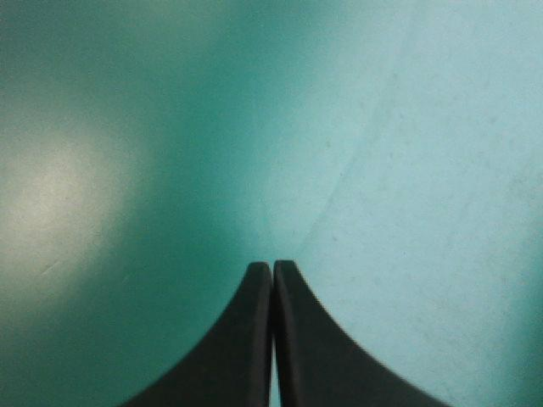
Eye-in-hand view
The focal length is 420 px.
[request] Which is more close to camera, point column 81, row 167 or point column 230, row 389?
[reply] point column 230, row 389
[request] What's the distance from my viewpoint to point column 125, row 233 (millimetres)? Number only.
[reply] 219
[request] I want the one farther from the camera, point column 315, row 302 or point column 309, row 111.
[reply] point column 309, row 111
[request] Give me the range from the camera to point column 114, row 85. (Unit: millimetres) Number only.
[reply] 224
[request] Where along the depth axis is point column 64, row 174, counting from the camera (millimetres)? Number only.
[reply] 218
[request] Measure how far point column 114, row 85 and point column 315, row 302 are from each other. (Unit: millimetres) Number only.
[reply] 179
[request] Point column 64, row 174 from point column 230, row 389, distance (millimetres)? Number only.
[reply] 188
